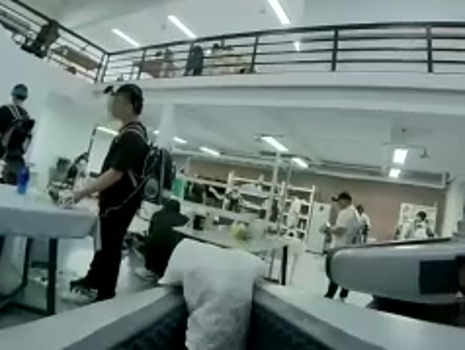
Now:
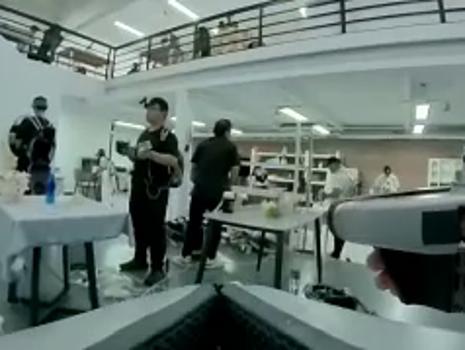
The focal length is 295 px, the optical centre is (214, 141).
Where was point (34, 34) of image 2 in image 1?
[31, 26]
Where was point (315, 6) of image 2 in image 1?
[309, 42]
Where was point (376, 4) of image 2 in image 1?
[368, 47]
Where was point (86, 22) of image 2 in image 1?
[85, 24]
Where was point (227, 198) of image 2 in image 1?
[198, 216]
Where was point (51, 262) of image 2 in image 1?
[13, 255]
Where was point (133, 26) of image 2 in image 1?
[130, 35]
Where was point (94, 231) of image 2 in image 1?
[61, 229]
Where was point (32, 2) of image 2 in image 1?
out of view
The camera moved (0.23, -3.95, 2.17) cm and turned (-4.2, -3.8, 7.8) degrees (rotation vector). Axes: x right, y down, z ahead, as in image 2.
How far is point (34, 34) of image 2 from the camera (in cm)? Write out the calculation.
Same point in image 1: (31, 26)
Lens distortion: too large to triangulate
Depth ≈ 639.0 cm
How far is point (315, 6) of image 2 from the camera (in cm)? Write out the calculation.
Same point in image 1: (309, 42)
Lens distortion: too large to triangulate
Depth ≈ 466.4 cm
